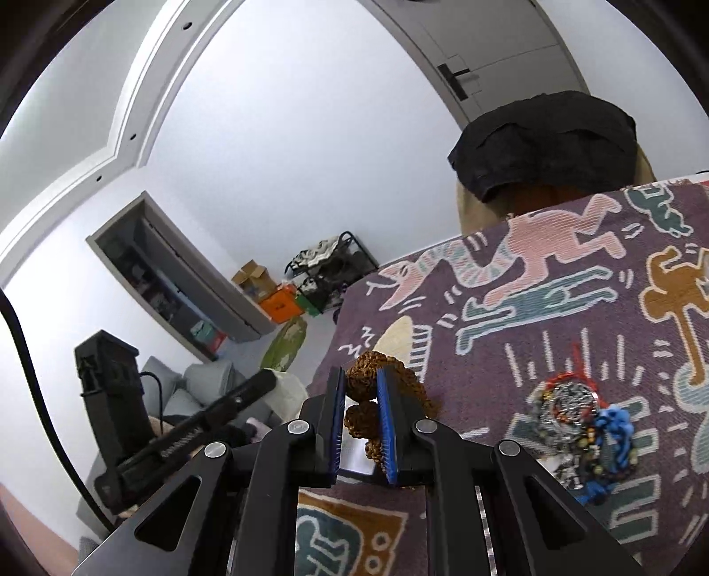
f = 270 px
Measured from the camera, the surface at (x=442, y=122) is 1.23 metres away.
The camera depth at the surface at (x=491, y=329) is 0.31 metres.
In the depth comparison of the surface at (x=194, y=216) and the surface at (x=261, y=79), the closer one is the surface at (x=261, y=79).
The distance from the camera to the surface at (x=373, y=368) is 0.13 metres.
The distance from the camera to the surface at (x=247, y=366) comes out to 2.62 metres.
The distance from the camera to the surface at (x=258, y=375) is 0.20 metres.
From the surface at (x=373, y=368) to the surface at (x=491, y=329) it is 0.24 metres.
